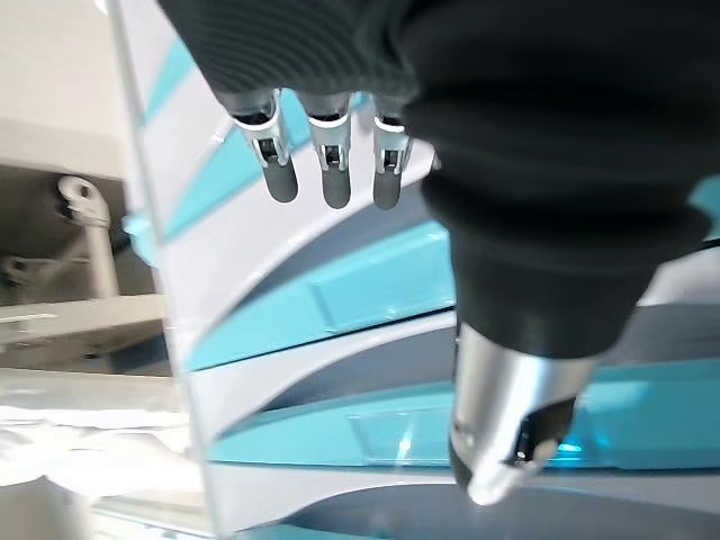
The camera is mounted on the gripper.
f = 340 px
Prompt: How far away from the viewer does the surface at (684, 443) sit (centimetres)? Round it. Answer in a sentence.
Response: In camera coordinates, the surface at (684, 443) has a depth of 9 centimetres.

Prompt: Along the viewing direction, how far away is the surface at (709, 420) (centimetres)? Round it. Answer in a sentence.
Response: The distance from the camera to the surface at (709, 420) is 9 centimetres.

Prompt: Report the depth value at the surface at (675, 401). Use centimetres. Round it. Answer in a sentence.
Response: The distance between the lens and the surface at (675, 401) is 9 centimetres.

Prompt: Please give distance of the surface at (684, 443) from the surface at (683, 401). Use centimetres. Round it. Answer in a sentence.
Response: The surface at (684, 443) and the surface at (683, 401) are 1 centimetre apart.

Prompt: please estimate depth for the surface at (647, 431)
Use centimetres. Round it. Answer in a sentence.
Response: The distance between the camera and the surface at (647, 431) comes out to 9 centimetres.

